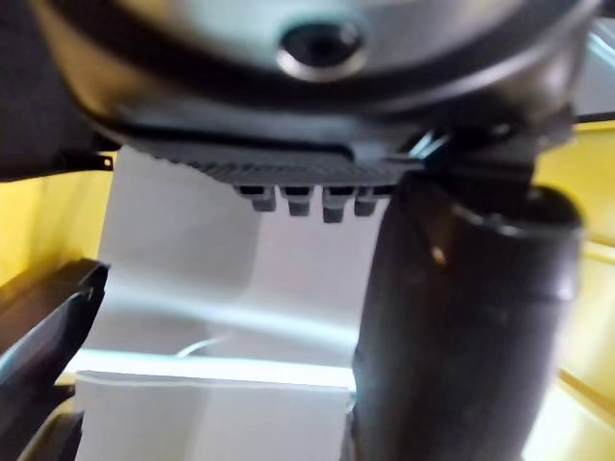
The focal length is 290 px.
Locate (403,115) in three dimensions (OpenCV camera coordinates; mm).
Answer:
(14, -22, 49)

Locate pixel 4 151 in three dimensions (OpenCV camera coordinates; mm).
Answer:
(-215, -65, 191)

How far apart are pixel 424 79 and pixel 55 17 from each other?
0.180ft

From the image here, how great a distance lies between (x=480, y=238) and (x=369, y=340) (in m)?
0.03

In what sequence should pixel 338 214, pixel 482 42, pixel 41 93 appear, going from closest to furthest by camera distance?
pixel 482 42 → pixel 338 214 → pixel 41 93

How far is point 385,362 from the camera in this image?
0.199ft

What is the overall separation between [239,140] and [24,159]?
0.26m

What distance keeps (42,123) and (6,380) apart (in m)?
0.20

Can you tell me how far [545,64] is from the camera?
0.144 ft

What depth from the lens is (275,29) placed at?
0.04m

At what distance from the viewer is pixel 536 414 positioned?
0.163 feet

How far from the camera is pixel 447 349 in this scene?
0.05 meters

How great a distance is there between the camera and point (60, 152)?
239 mm

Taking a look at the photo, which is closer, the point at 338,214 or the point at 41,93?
the point at 338,214

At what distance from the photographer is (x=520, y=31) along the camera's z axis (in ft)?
0.13

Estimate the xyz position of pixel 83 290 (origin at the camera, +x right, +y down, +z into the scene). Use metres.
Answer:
(-0.255, 0.047, 0.311)

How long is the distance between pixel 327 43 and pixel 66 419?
0.370 feet

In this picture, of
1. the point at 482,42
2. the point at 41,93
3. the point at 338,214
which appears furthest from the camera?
the point at 41,93

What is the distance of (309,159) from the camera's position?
6.1cm

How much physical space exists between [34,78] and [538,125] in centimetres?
28.6

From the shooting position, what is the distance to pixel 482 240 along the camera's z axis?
0.04m

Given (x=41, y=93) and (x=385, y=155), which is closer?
(x=385, y=155)
